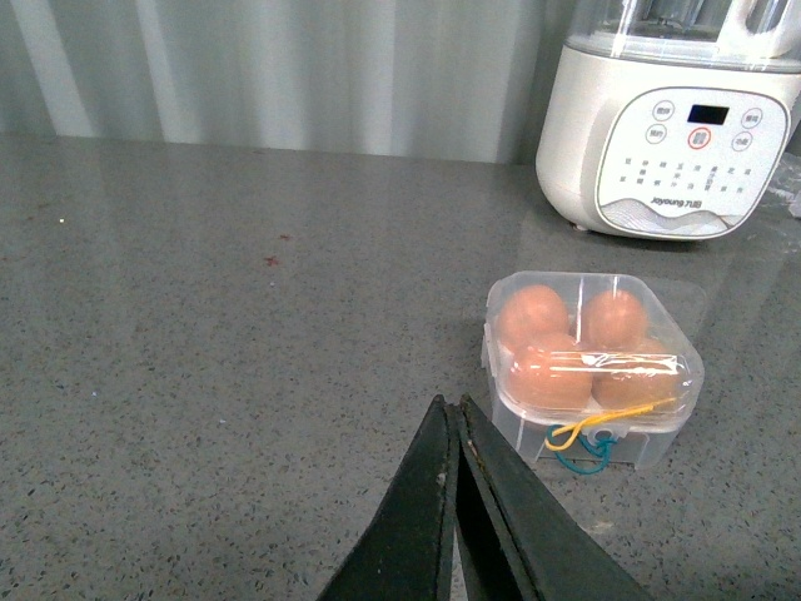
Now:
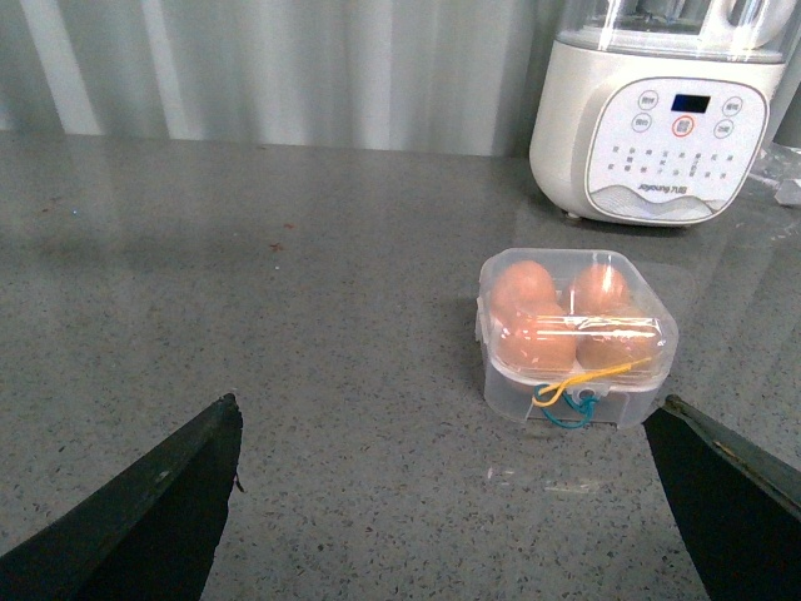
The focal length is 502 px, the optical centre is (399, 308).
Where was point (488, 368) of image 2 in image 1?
[496, 403]
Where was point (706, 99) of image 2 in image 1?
[724, 110]
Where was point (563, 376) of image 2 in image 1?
[578, 415]
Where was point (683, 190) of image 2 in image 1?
[698, 205]
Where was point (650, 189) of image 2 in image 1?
[663, 203]
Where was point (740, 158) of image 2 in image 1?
[758, 172]
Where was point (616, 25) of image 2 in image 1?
[630, 31]
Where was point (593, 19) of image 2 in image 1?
[605, 24]
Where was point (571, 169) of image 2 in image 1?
[580, 181]
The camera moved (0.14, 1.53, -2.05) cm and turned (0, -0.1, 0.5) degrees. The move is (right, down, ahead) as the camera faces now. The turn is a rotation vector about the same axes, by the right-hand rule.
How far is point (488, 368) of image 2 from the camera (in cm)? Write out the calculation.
Match in image 1: (496, 403)
Lens distortion: small
With the camera's turn undone = (496, 403) rotated by (0, 0.1, -0.5) degrees = (498, 402)
Shift in y = 402 - 368 = 34 px
Pixels from centre = 402 - 308 = 94 px
Depth = (focal length * move down - pixels from centre * move ahead) / shift = (502 * 1.53 - 94 * (-2.05)) / 34 = (768.06 - (-192.7)) / 34 = 960.76 / 34 = 28.3 cm
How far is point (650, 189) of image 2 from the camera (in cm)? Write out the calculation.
Match in image 1: (663, 203)
Lens distortion: small
With the camera's turn undone = (663, 203) rotated by (0, 0.1, -0.5) degrees = (663, 201)
Shift in x = 663 - 650 = 13 px
Pixels from centre = 663 - 399 = 264 px
Depth = (focal length * move right - pixels from centre * move ahead) / shift = (502 * 0.14 - 264 * (-2.05)) / 13 = (70.28 - (-541.2)) / 13 = 611.48 / 13 = 47.0 cm
